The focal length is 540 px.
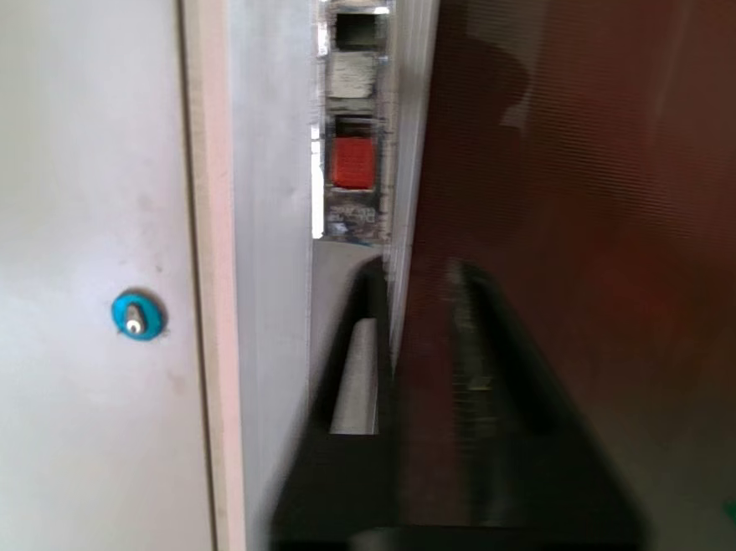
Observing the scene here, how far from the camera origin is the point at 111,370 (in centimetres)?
55.0

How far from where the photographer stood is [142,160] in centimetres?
46.5

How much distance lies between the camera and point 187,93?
0.436 metres

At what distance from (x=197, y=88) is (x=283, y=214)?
11.22 inches

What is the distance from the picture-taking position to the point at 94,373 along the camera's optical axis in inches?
21.86

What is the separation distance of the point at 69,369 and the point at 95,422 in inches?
2.62

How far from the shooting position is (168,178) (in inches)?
18.35

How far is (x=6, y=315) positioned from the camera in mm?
548

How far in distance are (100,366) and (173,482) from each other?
152mm

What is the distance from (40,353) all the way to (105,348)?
3.02 inches

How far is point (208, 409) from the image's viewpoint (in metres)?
0.552

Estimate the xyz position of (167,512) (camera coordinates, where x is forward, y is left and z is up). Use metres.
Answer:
(0.606, 0.228, -0.271)

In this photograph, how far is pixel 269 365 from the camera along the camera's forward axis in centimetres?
22.4

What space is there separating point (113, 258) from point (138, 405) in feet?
0.531

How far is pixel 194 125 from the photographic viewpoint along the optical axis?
445 mm

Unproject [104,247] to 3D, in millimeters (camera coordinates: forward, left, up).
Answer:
(501, 244, 26)

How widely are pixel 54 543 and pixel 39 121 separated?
507 mm

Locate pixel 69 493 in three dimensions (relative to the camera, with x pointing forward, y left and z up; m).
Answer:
(0.619, 0.346, -0.254)
